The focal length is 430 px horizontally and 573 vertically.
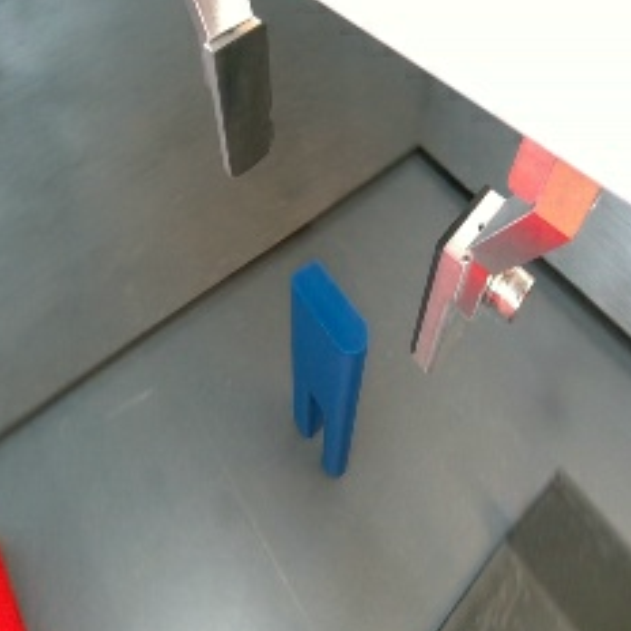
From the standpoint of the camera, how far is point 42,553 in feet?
0.72

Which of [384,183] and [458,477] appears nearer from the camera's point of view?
[458,477]

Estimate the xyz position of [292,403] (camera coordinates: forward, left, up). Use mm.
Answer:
(266, 15, -41)

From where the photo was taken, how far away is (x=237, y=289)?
1.002ft

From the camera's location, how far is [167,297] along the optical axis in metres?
0.28

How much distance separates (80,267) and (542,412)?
29.6 cm

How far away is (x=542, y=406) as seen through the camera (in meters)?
0.27

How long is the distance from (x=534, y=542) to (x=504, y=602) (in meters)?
0.03

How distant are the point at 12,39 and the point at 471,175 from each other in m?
0.32

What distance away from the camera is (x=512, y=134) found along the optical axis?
332 mm

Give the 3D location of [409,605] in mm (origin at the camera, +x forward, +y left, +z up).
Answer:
(216, -48, -112)

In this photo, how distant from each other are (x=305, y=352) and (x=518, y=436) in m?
0.15

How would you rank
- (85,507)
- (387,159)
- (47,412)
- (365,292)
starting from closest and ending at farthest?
(85,507)
(47,412)
(365,292)
(387,159)

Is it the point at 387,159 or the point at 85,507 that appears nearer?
the point at 85,507

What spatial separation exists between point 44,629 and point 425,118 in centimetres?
37.7

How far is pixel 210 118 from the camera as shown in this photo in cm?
28.6

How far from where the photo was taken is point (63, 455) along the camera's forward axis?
245mm

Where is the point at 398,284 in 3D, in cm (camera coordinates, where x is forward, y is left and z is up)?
(31.3, -6.1, 1.7)

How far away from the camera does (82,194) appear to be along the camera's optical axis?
0.830 feet

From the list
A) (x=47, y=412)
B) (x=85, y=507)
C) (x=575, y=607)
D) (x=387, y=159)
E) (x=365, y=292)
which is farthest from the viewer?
(x=387, y=159)

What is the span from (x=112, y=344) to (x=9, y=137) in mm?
104

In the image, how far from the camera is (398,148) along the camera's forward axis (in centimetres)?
36.4

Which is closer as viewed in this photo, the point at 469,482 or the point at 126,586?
the point at 126,586
